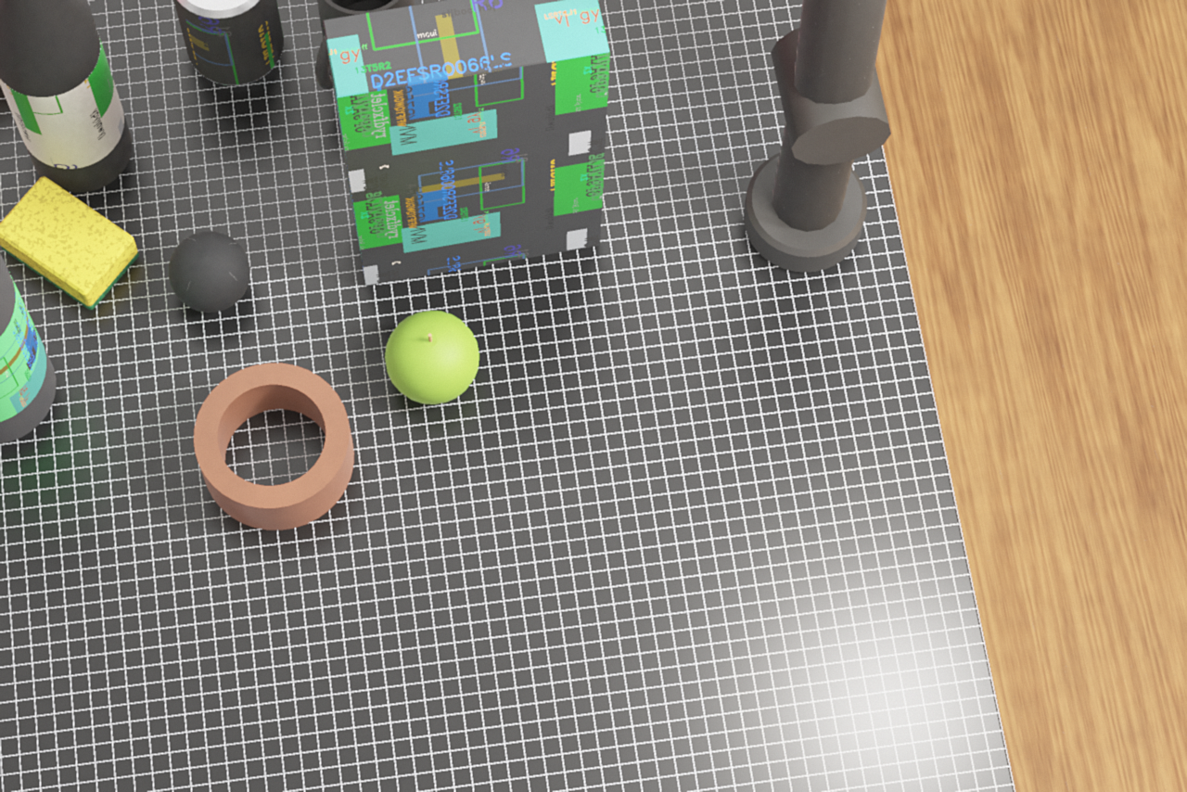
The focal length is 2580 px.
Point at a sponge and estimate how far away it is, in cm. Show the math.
Location: (67, 243)
Edges: (15, 206), (118, 278)
Span in pixels = √((118 − 15)² + (278 − 206)²) = 126 px
Real span ≈ 9.2 cm
Depth = focal length × real span ÷ span in pixels = 2580 × 9.2 ÷ 126 = 188.4 cm
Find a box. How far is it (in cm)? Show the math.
Location: (471, 131)
Edges: (343, 153), (606, 110)
Span in pixels = √((606 − 343)² + (153 − 110)²) = 266 px
Real span ≈ 17.6 cm
Depth = focal length × real span ÷ span in pixels = 2580 × 17.6 ÷ 266 = 170.7 cm
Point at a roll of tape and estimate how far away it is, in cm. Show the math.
Location: (251, 401)
Edges: (250, 367), (299, 526)
Span in pixels = √((299 − 250)² + (526 − 367)²) = 166 px
Real span ≈ 11.7 cm
Depth = focal length × real span ÷ span in pixels = 2580 × 11.7 ÷ 166 = 181.8 cm
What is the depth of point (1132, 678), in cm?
270.4
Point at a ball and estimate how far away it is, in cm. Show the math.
Location: (209, 271)
Edges: (168, 271), (249, 271)
Span in pixels = 249 − 168 = 81 px
Real span ≈ 5.8 cm
Depth = focal length × real span ÷ span in pixels = 2580 × 5.8 ÷ 81 = 184.7 cm
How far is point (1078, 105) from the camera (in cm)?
295.1
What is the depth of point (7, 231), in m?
1.88
